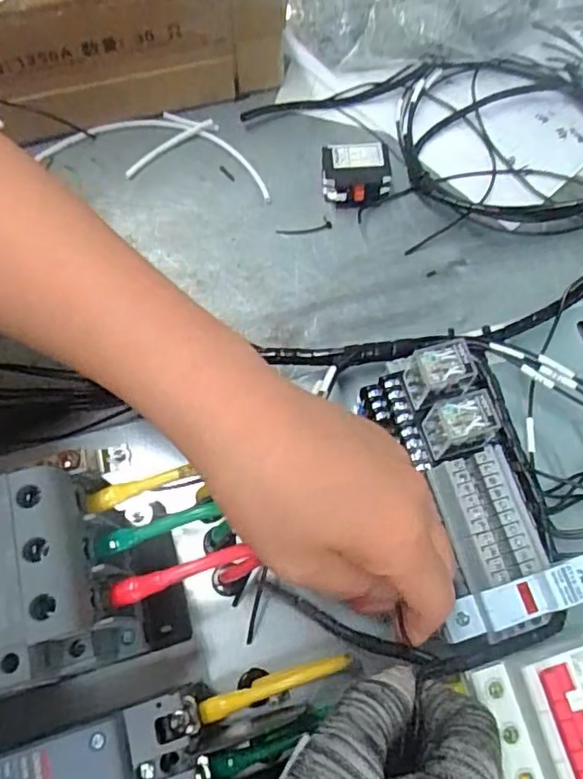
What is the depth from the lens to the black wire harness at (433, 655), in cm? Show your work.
Opposite edges: (265, 587), (566, 619)
Actual size parallel to the image plane ≈ 14.0 cm
Apparent size = √((566 - 265)² + (619 - 587)²) = 303 px
Focal length ≈ 590 px
Distance from the camera = focal length × actual size / apparent size = 590 × 14.0 / 303 = 27.3 cm
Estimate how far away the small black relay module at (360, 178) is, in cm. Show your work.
Opposite edges: (321, 174), (391, 174)
Actual size parallel to the image plane ≈ 5.0 cm
Apparent size = 391 - 321 = 70 px
Distance from the camera = focal length × actual size / apparent size = 590 × 5.0 / 70 = 42.1 cm
